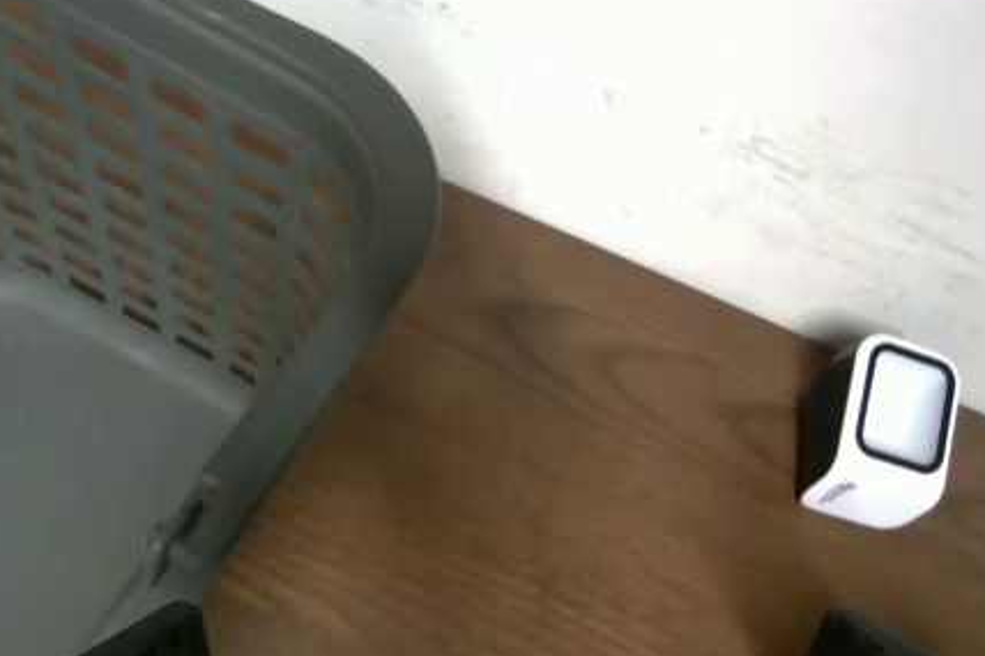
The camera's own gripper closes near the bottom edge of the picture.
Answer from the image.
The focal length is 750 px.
(1) gripper to the grey basket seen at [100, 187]: go left or go right?
Solution: left
(2) Depth of the grey basket from the viewer?
Solution: about 37.7 cm
